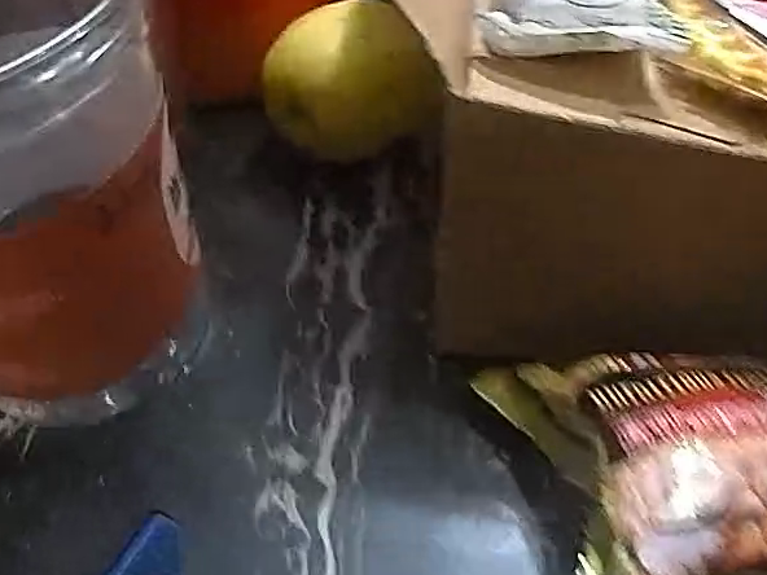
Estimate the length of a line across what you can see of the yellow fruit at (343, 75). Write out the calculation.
True size ≈ 5.1 cm
Edges: (311, 11), (382, 151)
Size in the image = √((382 - 311)² + (151 - 11)²) = 157 px
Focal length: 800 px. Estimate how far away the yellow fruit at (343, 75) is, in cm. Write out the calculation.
Distance from the camera = focal length × true size / size in the image = 800 × 5.1 / 157 = 26.0 cm
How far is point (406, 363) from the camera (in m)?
0.220
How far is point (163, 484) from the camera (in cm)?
18.8
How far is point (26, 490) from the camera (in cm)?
18.1
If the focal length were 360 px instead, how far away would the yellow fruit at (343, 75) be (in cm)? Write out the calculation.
Distance from the camera = focal length × true size / size in the image = 360 × 5.1 / 157 = 11.7 cm
